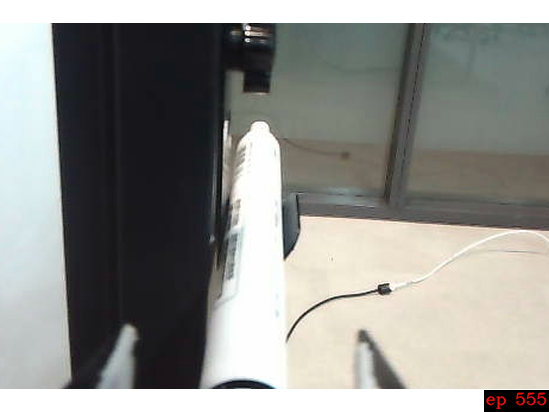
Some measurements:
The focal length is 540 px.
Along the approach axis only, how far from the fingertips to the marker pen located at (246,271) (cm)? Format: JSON {"result_cm": 1.9}
